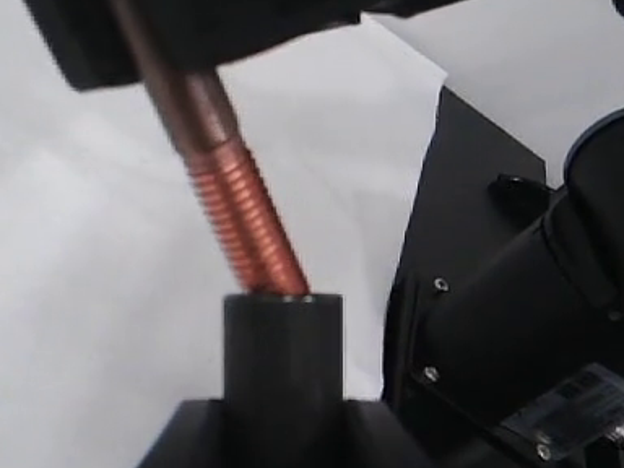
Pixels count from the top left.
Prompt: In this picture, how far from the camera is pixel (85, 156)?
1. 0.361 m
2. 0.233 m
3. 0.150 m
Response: 1

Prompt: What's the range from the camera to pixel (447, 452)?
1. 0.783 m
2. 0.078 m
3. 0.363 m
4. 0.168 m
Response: 3

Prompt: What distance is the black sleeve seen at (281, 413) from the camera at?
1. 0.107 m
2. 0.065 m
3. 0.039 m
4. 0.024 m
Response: 1

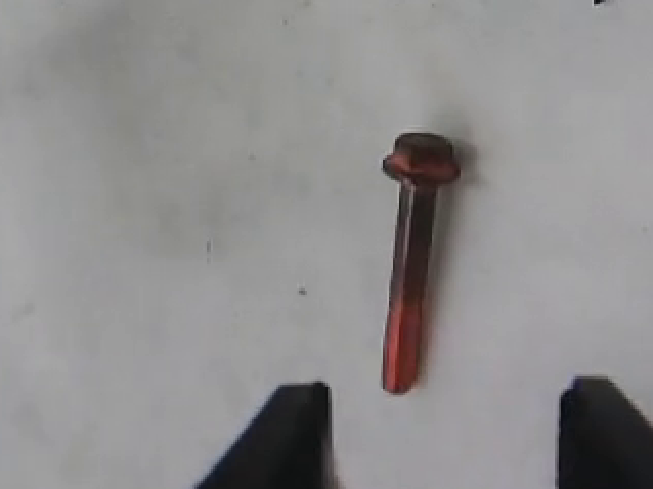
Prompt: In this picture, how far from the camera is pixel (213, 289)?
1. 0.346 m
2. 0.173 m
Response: 1

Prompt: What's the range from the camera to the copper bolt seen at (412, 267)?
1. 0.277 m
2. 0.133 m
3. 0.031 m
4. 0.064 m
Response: 1

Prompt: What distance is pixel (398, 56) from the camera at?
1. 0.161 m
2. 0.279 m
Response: 2

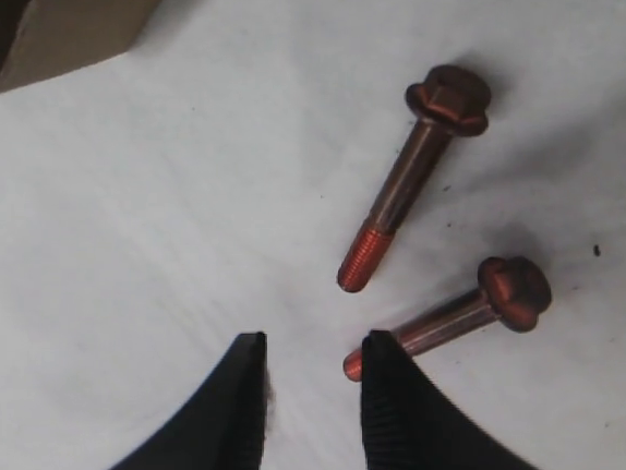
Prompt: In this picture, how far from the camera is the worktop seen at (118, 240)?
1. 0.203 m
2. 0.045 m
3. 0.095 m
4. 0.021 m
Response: 1

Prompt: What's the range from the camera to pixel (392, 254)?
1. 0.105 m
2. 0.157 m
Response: 2

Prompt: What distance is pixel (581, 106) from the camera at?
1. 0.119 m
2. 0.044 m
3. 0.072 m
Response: 1

